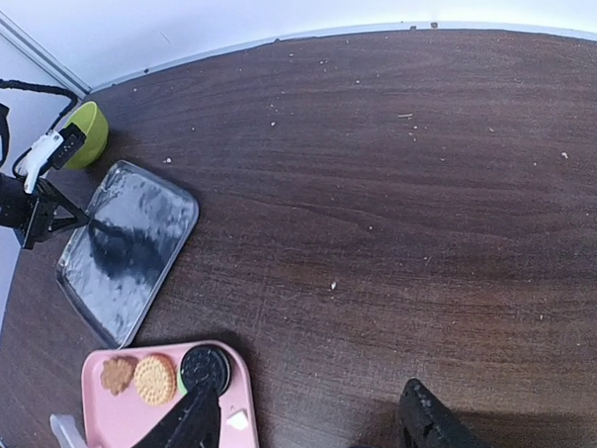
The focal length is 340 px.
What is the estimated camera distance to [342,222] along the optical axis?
271mm

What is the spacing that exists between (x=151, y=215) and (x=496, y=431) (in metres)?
0.385

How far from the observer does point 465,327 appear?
208 millimetres

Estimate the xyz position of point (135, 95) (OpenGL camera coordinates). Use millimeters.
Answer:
(-266, 208, -475)

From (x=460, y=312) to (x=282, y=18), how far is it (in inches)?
15.60

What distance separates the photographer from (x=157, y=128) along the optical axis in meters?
0.412

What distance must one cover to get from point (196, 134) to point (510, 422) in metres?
0.415

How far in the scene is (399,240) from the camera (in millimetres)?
248

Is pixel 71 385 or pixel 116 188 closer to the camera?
pixel 71 385

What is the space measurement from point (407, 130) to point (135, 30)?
451 mm

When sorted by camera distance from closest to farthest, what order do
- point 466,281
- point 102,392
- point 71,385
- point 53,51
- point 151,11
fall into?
point 466,281 < point 102,392 < point 71,385 < point 151,11 < point 53,51

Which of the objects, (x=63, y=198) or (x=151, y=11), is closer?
(x=63, y=198)

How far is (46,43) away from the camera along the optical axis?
463 millimetres

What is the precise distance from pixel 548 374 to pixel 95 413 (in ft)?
1.415

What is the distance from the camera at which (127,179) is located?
39.8 cm

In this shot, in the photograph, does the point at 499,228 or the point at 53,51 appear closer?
the point at 499,228

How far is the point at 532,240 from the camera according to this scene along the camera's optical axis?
20.8 cm

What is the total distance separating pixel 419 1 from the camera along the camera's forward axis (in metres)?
0.311

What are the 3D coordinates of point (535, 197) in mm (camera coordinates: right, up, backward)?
(185, 20, -217)

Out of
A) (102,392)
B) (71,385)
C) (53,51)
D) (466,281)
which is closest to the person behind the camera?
(466,281)

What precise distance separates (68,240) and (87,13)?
36.8 cm

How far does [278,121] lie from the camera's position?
33.4 centimetres

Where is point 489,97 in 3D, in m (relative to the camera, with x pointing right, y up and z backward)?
(0.176, 0.116, -0.259)
